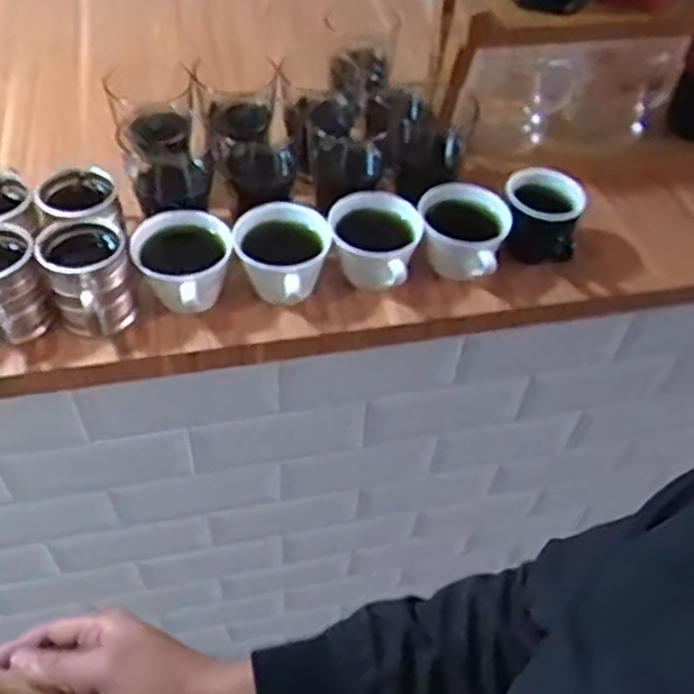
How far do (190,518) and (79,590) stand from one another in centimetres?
22.5

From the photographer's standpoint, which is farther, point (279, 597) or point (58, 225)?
point (279, 597)

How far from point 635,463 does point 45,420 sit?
0.798m

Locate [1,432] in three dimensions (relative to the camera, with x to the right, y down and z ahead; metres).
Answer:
(-0.339, 0.084, 0.724)

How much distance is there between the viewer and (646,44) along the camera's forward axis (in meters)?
0.808

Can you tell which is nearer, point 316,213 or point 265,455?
point 316,213

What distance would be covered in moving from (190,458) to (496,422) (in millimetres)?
392

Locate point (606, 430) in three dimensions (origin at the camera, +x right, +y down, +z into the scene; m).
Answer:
(0.355, 0.114, 1.007)

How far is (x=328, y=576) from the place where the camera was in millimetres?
1208

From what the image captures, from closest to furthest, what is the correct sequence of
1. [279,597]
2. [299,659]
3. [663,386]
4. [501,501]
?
[299,659] → [663,386] → [501,501] → [279,597]

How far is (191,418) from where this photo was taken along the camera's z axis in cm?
79.0

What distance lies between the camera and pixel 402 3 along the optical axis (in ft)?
3.097

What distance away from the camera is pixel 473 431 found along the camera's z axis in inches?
37.78

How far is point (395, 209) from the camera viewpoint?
2.469 ft

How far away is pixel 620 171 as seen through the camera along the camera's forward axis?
939 millimetres

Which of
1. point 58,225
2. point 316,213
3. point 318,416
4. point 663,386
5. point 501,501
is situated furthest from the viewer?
point 501,501

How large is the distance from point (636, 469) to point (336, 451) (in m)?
0.465

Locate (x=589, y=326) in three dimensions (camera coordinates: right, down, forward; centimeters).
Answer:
(26.5, -2.3, 80.9)

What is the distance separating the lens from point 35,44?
1036 mm

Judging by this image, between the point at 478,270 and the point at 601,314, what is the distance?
16.2 cm

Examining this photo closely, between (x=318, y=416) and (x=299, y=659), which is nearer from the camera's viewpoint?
(x=299, y=659)

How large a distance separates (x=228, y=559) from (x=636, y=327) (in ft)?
2.129

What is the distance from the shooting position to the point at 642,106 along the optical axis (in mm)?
926
